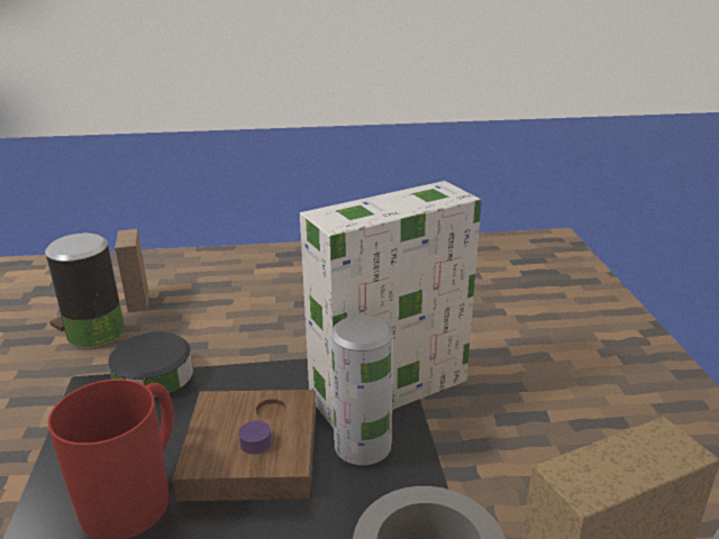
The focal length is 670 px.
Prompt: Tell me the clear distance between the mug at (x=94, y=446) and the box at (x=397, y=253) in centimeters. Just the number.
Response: 13.9

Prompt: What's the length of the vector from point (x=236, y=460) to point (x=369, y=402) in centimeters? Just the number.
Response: 12.7

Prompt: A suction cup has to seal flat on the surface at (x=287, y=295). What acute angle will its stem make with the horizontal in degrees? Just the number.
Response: 90

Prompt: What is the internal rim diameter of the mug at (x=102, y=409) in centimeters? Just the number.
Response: 7.5

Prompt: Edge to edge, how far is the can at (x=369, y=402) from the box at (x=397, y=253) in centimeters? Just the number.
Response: 0.7

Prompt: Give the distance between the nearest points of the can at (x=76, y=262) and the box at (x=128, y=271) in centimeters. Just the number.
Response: 2.2

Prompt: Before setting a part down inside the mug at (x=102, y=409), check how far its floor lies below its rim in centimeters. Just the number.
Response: 9.9

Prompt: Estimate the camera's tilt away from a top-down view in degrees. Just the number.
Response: 62

